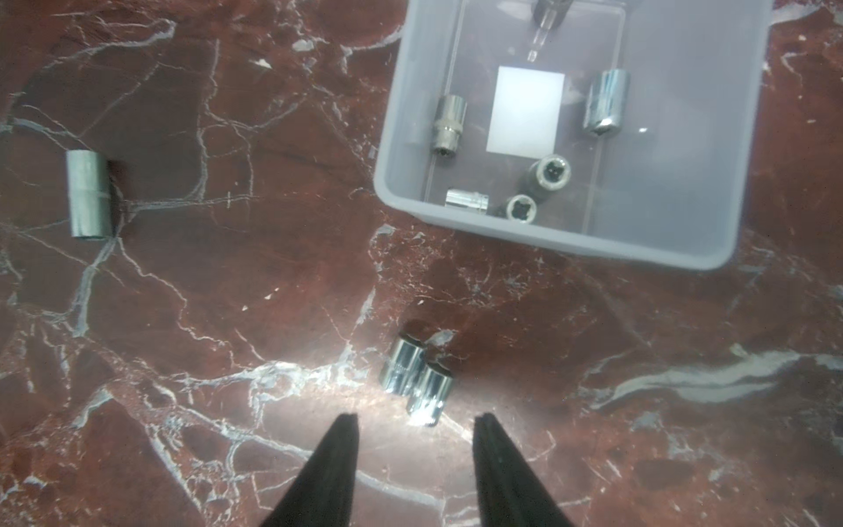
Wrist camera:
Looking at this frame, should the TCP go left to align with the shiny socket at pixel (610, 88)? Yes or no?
No
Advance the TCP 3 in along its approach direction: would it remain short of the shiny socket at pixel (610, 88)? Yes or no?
Yes
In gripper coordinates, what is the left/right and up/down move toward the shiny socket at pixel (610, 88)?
3.7 in right and 3.7 in up
